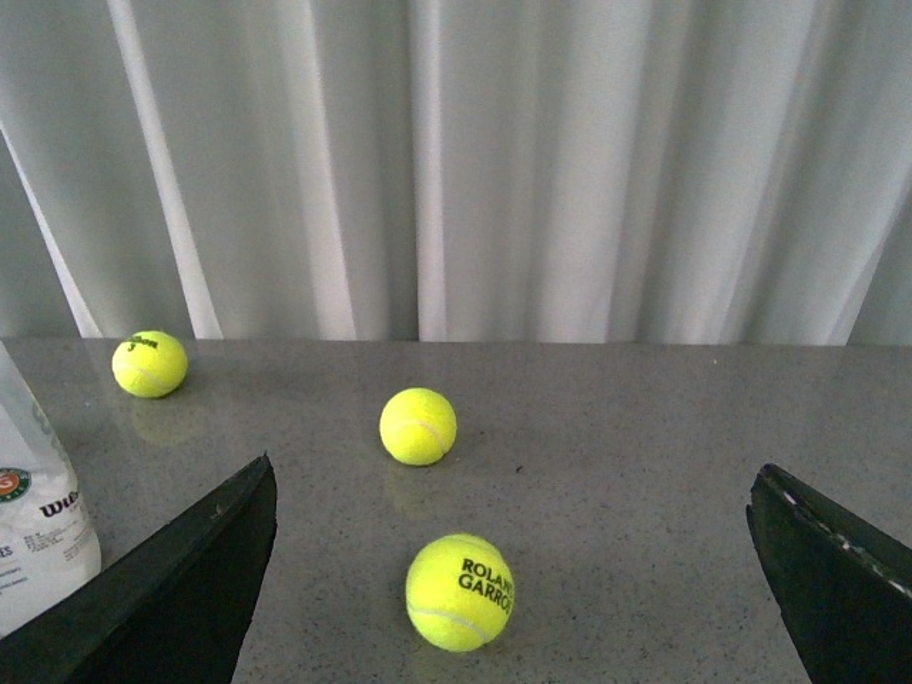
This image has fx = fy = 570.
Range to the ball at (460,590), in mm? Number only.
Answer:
332
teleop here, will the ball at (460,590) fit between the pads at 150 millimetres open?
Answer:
yes
